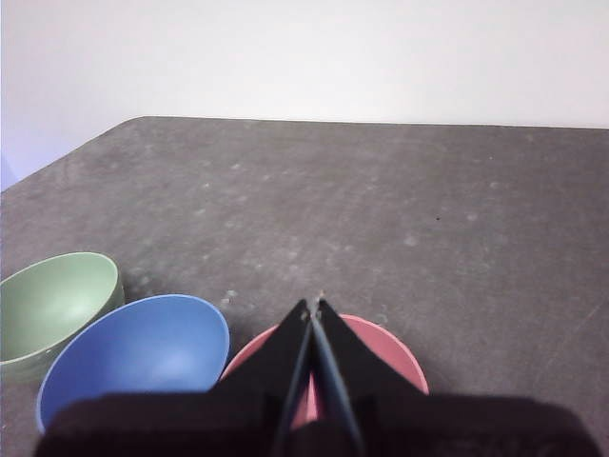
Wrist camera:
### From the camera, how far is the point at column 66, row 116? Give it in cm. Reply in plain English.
Seen from the camera, the point at column 66, row 116 lies at a depth of 115.6 cm.

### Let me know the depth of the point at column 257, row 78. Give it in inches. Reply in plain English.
Looking through the camera, the point at column 257, row 78 is about 34.2 in away.

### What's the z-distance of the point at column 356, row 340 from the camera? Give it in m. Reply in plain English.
Measured from the camera, the point at column 356, row 340 is 0.102 m away.

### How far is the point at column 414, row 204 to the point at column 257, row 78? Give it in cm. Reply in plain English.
The 3D distance between the point at column 414, row 204 and the point at column 257, row 78 comes to 46.4 cm.

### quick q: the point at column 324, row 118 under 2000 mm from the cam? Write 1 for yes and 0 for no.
1

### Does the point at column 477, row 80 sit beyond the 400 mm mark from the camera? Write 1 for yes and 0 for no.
1

